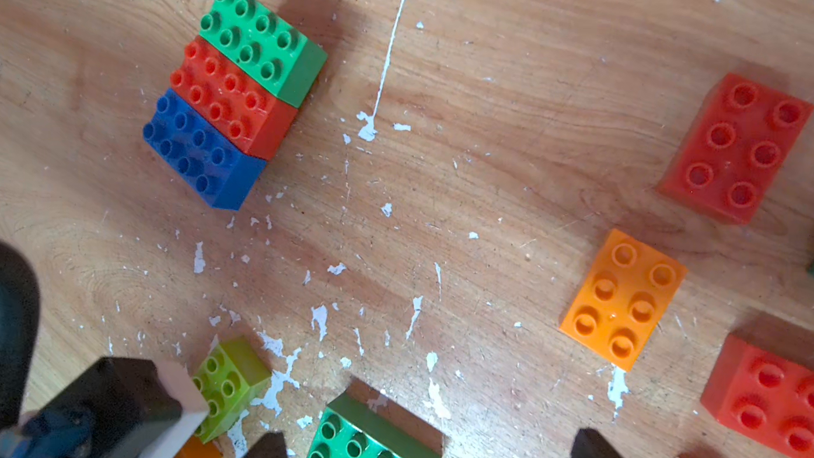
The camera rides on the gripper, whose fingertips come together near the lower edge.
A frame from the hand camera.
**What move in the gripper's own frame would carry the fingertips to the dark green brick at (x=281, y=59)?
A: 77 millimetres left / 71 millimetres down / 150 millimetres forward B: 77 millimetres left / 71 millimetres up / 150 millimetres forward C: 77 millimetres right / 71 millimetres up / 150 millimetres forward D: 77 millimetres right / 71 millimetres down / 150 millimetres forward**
B

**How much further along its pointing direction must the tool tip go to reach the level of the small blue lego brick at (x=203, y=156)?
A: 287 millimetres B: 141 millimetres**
B

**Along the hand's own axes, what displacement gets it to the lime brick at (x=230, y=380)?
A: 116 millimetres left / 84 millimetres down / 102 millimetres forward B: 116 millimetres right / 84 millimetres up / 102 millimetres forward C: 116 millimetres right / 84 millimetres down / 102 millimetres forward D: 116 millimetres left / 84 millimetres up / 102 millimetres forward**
A

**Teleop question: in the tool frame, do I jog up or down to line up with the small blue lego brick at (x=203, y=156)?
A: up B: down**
A

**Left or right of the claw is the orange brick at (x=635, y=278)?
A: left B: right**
B

